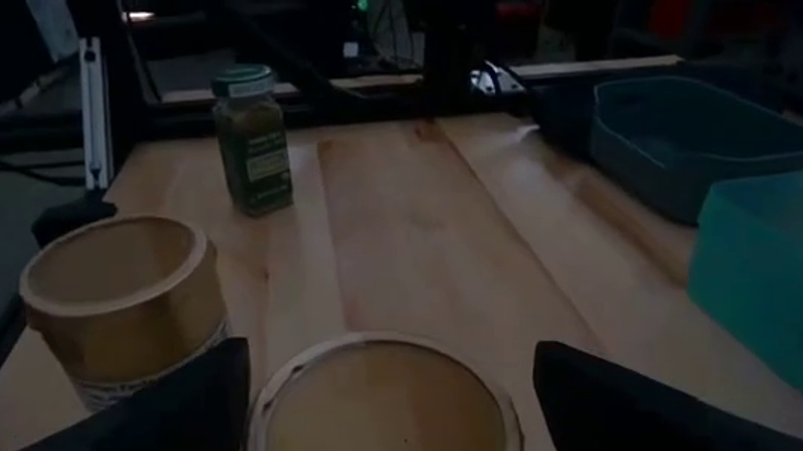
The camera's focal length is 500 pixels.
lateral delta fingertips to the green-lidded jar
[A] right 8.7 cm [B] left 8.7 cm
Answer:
[B] left 8.7 cm
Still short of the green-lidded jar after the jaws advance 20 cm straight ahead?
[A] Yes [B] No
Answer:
[A] Yes
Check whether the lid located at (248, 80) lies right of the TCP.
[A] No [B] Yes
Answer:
[A] No
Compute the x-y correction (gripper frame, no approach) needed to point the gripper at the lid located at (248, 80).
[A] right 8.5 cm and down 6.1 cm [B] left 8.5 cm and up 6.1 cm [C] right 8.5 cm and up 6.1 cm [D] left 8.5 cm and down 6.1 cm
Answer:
[B] left 8.5 cm and up 6.1 cm
